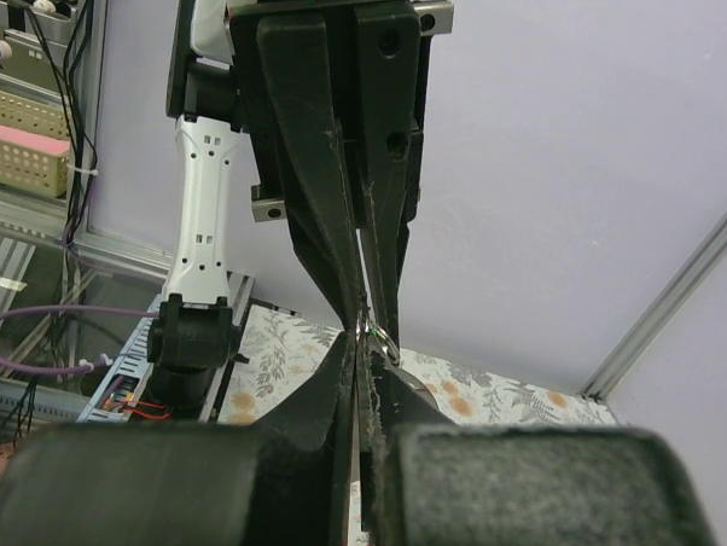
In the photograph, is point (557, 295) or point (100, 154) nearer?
point (100, 154)

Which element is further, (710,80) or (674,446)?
(674,446)

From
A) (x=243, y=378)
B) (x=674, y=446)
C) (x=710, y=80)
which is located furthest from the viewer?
(x=674, y=446)

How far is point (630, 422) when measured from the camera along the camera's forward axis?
886 millimetres

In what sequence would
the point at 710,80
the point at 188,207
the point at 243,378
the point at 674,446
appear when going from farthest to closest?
1. the point at 674,446
2. the point at 710,80
3. the point at 243,378
4. the point at 188,207

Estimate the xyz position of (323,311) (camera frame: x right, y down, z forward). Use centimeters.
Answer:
(-7.3, 6.9, 85.9)

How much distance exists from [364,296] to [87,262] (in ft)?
2.37

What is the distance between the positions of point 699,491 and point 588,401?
0.734 ft

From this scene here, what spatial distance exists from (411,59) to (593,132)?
0.68 meters

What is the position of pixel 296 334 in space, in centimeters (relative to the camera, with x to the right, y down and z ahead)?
(-10.7, 9.7, 75.3)

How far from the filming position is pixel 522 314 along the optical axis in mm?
885

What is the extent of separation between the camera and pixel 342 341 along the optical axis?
13.7 cm

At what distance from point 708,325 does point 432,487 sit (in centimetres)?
95.3

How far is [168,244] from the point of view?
0.80 m

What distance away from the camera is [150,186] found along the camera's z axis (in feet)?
2.45

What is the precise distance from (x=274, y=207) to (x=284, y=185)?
45 millimetres

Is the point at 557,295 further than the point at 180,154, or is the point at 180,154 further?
the point at 557,295

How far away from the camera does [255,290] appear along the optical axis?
838mm

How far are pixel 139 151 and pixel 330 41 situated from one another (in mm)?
664

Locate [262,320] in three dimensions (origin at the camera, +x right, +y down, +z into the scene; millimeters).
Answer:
(-160, 76, 749)

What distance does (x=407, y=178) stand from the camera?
21.0 centimetres

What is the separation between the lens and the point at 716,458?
0.71m

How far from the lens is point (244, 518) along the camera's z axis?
30 millimetres
